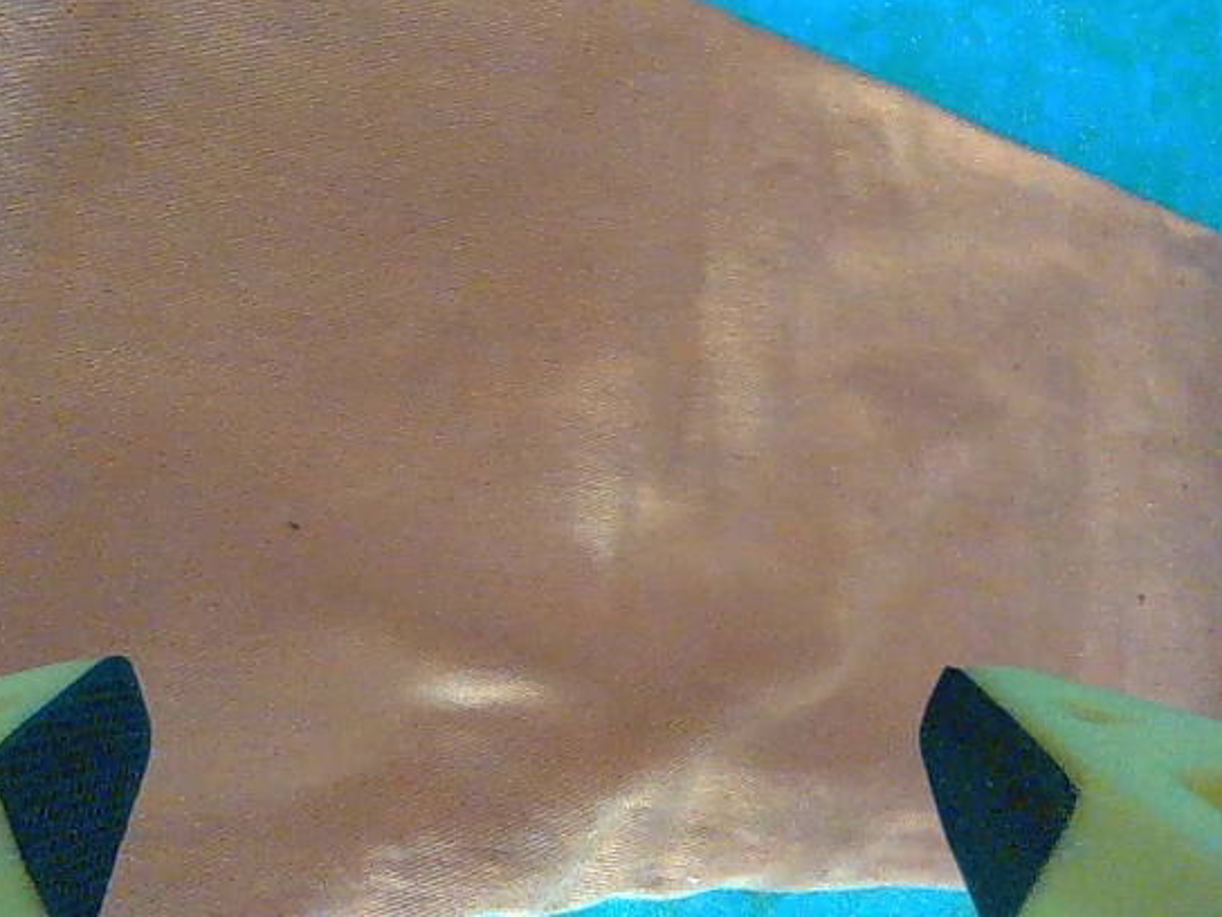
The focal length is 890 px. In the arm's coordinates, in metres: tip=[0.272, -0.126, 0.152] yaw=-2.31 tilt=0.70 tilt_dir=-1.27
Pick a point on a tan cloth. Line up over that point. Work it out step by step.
Tan cloth: at (537, 398)
Spot straight below the gripper: (325, 532)
Gap right in the picture ≈ 0.056 m
Gap up in the picture ≈ 0.035 m
Picture right, in the arm's axes = (cos(yaw), sin(yaw)) = (cos(-2.31), sin(-2.31)) = (-0.674, -0.739)
Picture up, in the arm's axes = (-sin(yaw), cos(yaw)) = (0.739, -0.674)
Move = gap right * picture right + gap up * picture up = 0.056 * (-0.674, -0.739) + 0.035 * (0.739, -0.674) = (-0.012, -0.065) m
Goal = tip + move = (0.272, -0.126) + (-0.012, -0.065) = (0.260, -0.191) m
Length of the move = sqrt((-0.012)^2 + (-0.065)^2) = 0.066 m
Lined up to begin with (within 0.02 m)? 0.066 >= 0.02, so no
